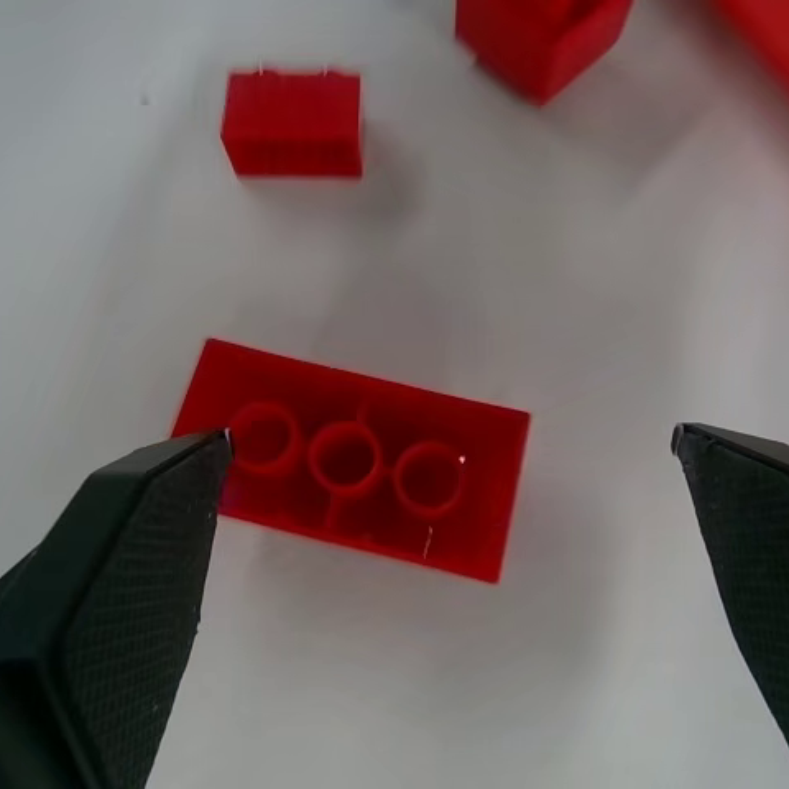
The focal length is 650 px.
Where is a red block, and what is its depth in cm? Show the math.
Pixel: (357, 461)
Edges: (177, 419), (513, 498)
Apparent span = √((513 − 177)² + (498 − 419)²) = 345 px
Real span ≈ 6.2 cm
Distance from the camera = focal length × real span / apparent span = 650 × 6.2 / 345 = 11.7 cm
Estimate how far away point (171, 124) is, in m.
0.169
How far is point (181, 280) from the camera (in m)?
0.160
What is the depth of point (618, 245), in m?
0.163
